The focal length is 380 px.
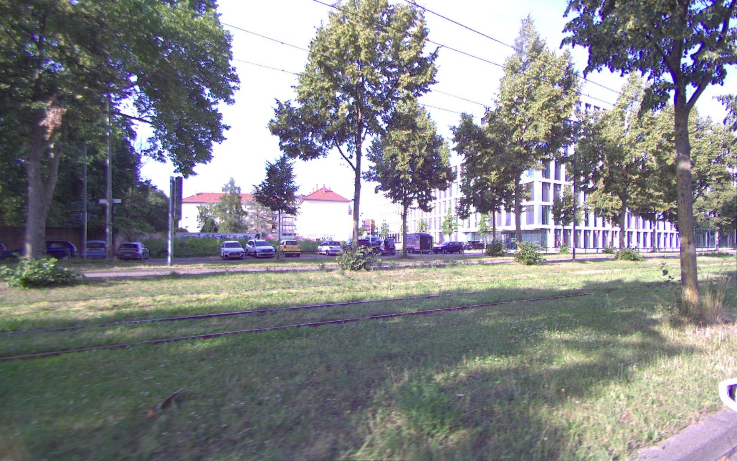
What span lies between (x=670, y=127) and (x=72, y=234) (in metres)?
38.2

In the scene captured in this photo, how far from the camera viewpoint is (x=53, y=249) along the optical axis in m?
22.4

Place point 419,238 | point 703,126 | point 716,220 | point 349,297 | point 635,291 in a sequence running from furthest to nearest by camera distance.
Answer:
point 716,220
point 419,238
point 703,126
point 635,291
point 349,297

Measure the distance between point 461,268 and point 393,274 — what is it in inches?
150

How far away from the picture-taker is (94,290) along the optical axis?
30.5 feet

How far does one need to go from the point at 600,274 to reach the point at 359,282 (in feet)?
29.2

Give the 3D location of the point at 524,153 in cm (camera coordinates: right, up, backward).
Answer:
(792, 396, -1954)

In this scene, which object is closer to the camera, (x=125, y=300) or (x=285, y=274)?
(x=125, y=300)

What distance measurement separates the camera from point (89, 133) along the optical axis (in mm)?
28514

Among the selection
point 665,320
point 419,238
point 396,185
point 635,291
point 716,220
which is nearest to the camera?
point 665,320

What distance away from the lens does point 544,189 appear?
58.7 metres

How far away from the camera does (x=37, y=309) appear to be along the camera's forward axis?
6.93m

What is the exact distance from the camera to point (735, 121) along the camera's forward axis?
39.0 ft

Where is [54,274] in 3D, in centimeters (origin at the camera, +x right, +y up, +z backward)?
(-870, -109, -1038)

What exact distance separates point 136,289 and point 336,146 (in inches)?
323

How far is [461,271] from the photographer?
49.1ft

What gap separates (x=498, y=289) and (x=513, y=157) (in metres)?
11.0

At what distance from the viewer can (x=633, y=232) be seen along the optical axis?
7229 centimetres

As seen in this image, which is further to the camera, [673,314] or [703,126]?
[703,126]

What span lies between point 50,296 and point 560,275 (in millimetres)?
14300

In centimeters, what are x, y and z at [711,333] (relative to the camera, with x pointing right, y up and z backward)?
(442, -124, -490)

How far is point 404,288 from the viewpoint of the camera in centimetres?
997

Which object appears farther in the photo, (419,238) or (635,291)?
(419,238)
